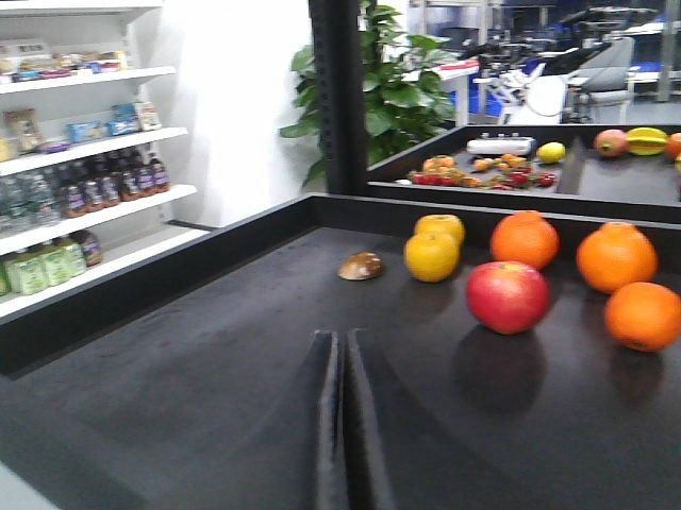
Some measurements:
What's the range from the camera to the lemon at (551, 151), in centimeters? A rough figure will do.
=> 142 cm
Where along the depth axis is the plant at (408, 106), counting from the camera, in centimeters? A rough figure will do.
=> 234 cm
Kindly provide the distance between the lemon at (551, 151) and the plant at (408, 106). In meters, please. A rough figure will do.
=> 1.03 m
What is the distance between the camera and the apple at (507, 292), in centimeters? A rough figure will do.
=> 62 cm
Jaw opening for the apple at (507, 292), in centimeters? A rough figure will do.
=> 10 cm
